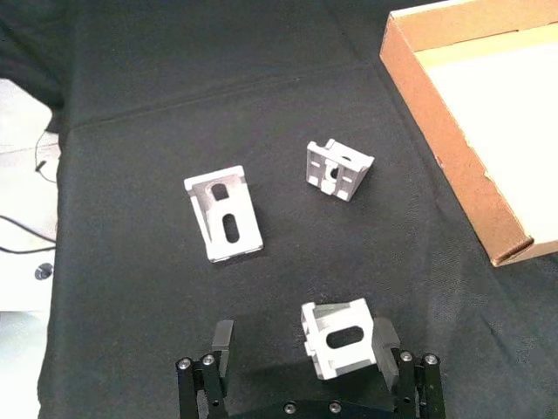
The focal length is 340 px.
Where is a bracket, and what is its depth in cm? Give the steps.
Pixel: (220, 195)
Opposite edges: (212, 172), (234, 255)
Apparent size = √((234 - 212)² + (255 - 172)²) = 86 px
Physical size ≈ 5.4 cm
Distance = focal length · physical size / apparent size = 340 · 5.4 / 86 = 21.3 cm
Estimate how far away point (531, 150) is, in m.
0.254
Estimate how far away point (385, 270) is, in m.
0.218
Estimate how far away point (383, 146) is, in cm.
25.9
